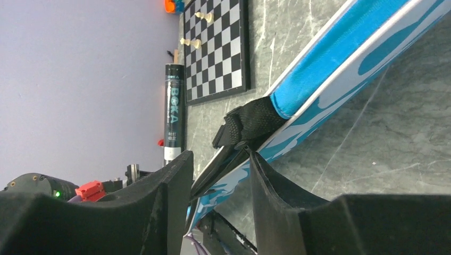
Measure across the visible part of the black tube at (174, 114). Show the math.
True size ≈ 6.6 cm
Edge pixels: (165, 114), (185, 114)
Size in pixels = 185 - 165 = 20 px
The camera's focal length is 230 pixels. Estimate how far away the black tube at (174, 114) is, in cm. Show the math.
Depth = focal length · true size / size in pixels = 230 · 6.6 / 20 = 75.9 cm
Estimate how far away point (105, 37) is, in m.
0.754
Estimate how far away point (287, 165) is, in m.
0.416
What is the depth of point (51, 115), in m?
0.710
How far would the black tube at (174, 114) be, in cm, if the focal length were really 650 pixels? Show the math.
Depth = focal length · true size / size in pixels = 650 · 6.6 / 20 = 214.5 cm
